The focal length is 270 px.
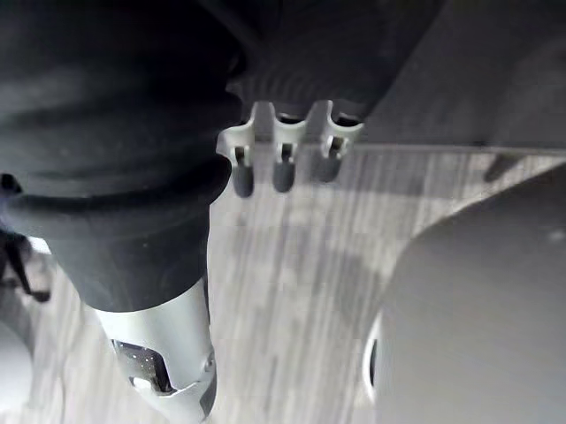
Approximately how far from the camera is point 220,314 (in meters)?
0.747

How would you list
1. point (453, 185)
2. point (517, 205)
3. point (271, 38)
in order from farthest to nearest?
1. point (453, 185)
2. point (517, 205)
3. point (271, 38)

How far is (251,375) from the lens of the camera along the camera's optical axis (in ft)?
2.255

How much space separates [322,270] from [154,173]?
2.000 ft

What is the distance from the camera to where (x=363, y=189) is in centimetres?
60.7

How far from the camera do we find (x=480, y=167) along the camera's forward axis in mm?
517

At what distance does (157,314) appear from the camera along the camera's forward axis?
0.065 m

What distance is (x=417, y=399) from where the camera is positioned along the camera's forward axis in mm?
66

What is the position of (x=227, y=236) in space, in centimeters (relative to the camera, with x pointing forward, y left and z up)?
(76.0, 13.9, -4.1)

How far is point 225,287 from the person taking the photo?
748 millimetres

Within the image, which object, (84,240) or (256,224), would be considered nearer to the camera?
(84,240)

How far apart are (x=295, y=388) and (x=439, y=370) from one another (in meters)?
0.673

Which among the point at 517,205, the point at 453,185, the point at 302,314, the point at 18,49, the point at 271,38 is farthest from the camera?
the point at 302,314

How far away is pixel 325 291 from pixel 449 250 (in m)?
0.573

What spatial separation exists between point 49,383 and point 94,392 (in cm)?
29.6

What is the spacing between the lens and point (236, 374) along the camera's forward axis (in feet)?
2.318

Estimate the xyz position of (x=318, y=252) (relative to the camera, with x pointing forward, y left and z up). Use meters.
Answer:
(0.640, -0.102, -0.073)

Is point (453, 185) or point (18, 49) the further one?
point (453, 185)

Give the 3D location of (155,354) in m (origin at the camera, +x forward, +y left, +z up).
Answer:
(0.069, 0.031, -0.035)

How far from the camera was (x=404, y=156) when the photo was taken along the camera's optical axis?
0.577 meters

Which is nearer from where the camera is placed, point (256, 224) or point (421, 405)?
point (421, 405)

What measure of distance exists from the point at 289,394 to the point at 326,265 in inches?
12.72
